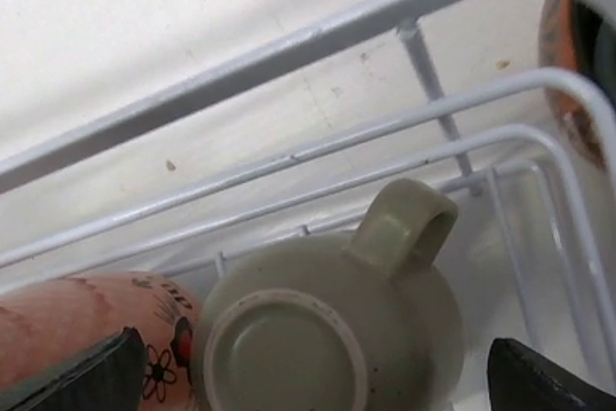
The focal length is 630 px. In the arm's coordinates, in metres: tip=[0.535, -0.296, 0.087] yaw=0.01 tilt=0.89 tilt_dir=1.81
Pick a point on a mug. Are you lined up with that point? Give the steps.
Mug: pixel (329, 336)
Where the gripper would land if lowered straight down: (314, 350)
Gap right in the image: about 0.008 m
Gap up in the image: about 0.006 m
Image right, in the arm's axes = (cos(yaw), sin(yaw)) = (cos(0.01), sin(0.01)) = (1.000, 0.010)
Image up, in the arm's axes = (-sin(yaw), cos(yaw)) = (-0.010, 1.000)
Move = gap right * image right + gap up * image up = 0.008 * (1.000, 0.010) + 0.006 * (-0.010, 1.000) = (0.008, 0.006) m
Goal = tip + move = (0.535, -0.296) + (0.008, 0.006) = (0.543, -0.290) m
Distance to move = sqrt(0.008^2 + 0.006^2) = 0.010 m
Lined up (within 0.02 m)? 0.010 < 0.02, so yes
